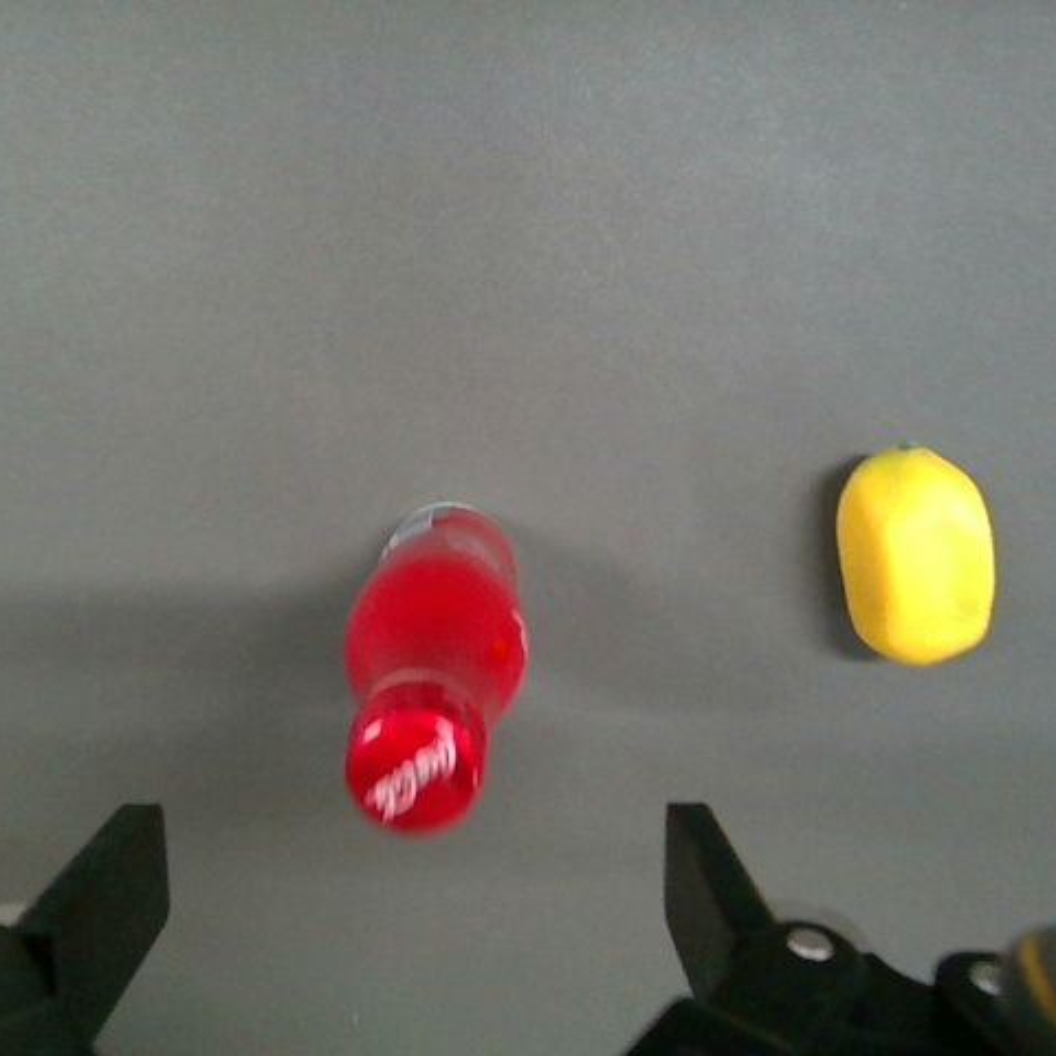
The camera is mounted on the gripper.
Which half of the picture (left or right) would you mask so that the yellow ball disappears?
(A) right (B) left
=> (A) right
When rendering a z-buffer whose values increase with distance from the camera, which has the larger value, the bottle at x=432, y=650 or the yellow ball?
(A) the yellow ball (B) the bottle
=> (A) the yellow ball
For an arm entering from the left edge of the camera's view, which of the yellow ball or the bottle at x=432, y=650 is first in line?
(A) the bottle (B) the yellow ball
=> (A) the bottle
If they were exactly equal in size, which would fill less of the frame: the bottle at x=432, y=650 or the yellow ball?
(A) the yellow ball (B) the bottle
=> (A) the yellow ball
